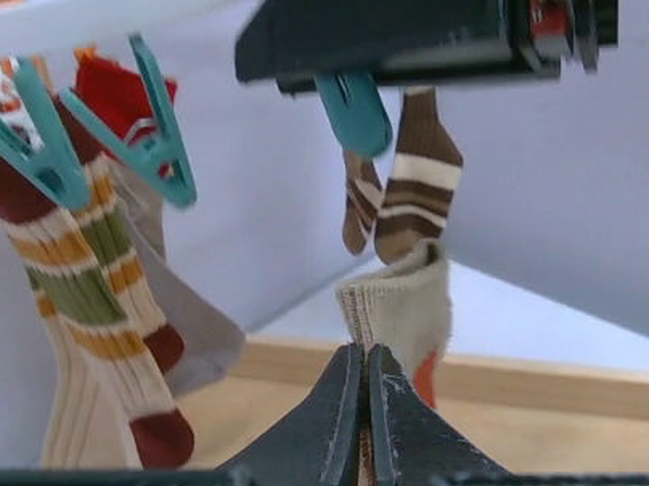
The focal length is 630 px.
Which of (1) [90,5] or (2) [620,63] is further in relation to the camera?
(2) [620,63]

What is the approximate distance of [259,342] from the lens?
25.58 inches

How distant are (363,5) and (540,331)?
601mm

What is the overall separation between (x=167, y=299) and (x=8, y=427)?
26.9cm

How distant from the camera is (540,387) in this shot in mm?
570

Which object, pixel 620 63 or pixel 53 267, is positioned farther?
pixel 620 63

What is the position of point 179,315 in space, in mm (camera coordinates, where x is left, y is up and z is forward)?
(108, -55, 478)

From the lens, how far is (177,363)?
1.537 ft

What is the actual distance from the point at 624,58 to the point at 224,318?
0.493 meters

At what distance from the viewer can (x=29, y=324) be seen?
60.4 cm

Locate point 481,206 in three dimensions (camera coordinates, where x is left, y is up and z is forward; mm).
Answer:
(-216, 50, 861)

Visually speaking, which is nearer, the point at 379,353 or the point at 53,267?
the point at 379,353

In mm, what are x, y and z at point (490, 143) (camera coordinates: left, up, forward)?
(-216, 129, 814)

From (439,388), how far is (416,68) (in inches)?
18.39

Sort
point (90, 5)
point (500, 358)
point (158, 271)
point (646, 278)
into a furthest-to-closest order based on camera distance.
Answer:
point (646, 278)
point (500, 358)
point (158, 271)
point (90, 5)

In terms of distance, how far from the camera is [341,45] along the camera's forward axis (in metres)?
0.169

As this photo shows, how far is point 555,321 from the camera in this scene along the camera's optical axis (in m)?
0.707

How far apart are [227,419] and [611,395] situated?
0.365 metres

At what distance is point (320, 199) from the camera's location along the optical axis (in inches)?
31.87

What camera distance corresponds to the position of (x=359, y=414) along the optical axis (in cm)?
10.1

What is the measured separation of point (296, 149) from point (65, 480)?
0.732m

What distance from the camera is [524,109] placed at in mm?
762

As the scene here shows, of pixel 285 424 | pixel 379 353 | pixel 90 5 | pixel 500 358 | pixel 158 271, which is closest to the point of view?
pixel 285 424
